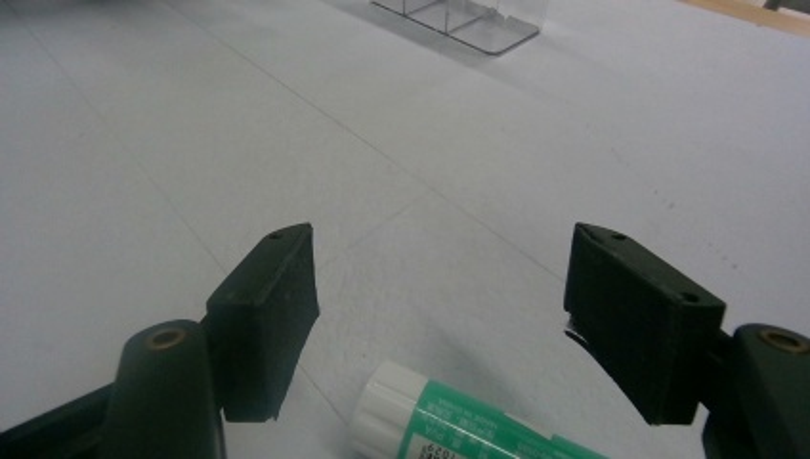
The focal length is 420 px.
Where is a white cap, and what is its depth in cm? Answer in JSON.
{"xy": [394, 387], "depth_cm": 11.1}
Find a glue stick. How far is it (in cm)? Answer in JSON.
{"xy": [417, 421], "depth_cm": 10.6}
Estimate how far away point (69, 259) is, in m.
0.169
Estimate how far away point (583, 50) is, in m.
0.283
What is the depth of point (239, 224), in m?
0.181
